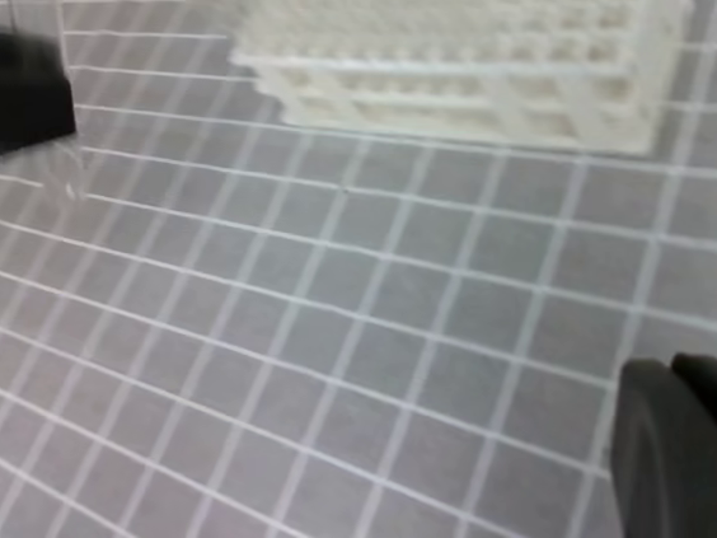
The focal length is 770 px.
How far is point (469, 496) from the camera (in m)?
0.352
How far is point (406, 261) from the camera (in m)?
0.423
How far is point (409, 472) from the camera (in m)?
0.369
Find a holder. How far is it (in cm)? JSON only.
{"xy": [491, 69], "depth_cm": 37.3}
